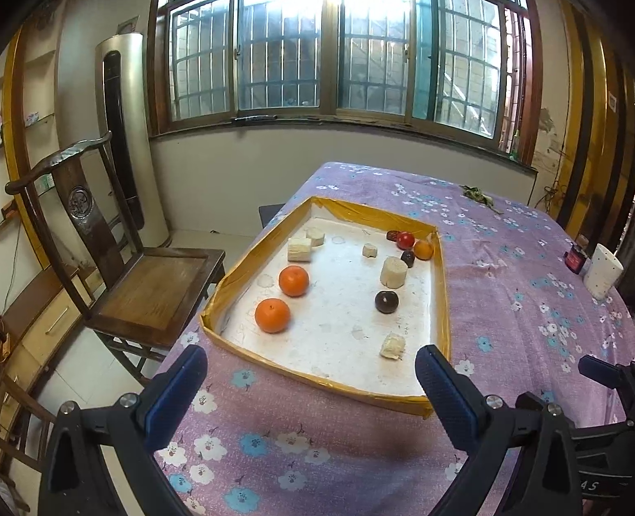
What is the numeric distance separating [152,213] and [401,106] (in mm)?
1864

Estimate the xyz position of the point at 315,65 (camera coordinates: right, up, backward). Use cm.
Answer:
(-0.1, 124.9, -129.1)

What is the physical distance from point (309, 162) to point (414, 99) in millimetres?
774

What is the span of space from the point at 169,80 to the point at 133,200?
101.3 centimetres

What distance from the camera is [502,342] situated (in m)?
0.243

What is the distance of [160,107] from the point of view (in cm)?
140.8

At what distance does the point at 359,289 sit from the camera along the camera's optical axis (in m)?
0.313

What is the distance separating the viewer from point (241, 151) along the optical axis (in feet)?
4.879

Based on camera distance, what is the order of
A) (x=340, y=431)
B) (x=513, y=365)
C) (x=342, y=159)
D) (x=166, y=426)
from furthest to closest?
1. (x=342, y=159)
2. (x=513, y=365)
3. (x=340, y=431)
4. (x=166, y=426)

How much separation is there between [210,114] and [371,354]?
6.087 feet

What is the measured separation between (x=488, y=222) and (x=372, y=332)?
0.500 metres

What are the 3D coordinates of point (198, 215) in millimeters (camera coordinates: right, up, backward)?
(-946, 349, -1837)

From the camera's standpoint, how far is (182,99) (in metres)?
1.534

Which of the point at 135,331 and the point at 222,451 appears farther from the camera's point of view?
the point at 135,331

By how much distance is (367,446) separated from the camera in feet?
0.521

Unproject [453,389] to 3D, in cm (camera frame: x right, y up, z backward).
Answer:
(4.9, -4.6, -7.2)

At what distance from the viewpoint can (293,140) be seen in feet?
4.590

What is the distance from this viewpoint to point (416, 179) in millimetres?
741

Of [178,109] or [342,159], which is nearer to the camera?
[342,159]

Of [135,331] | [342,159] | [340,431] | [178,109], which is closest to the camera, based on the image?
[340,431]

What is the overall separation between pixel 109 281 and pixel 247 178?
1.146 m

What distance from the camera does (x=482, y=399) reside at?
0.203 feet

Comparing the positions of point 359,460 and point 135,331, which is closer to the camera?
point 359,460
